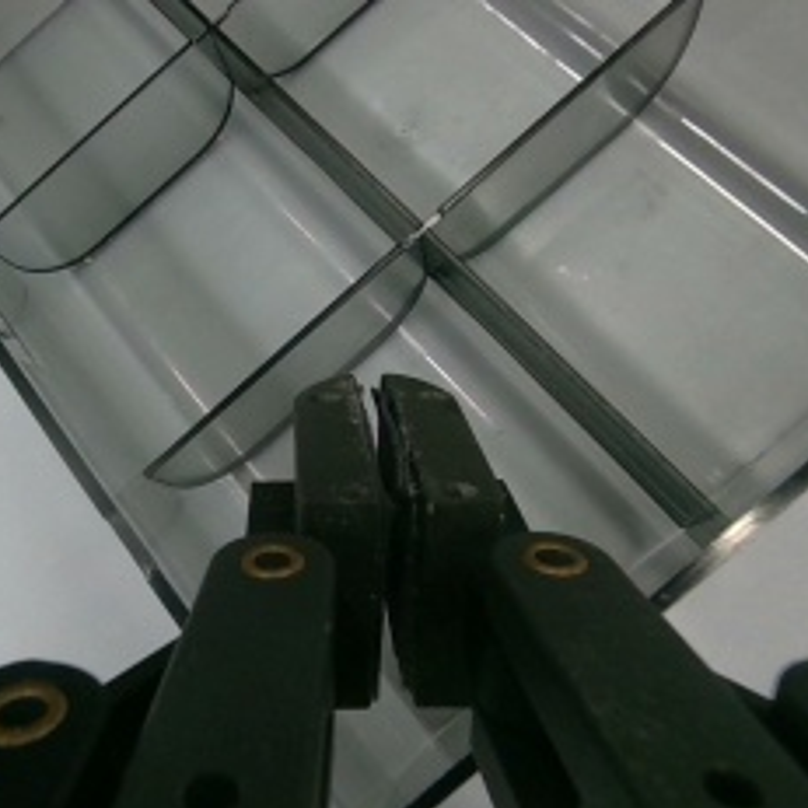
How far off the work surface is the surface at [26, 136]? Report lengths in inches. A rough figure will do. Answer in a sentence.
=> Its height is 0 inches.
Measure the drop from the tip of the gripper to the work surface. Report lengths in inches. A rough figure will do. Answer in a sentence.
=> The tips are 1 inch up.
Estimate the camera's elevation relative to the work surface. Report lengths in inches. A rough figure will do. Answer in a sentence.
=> It's 5 inches up.
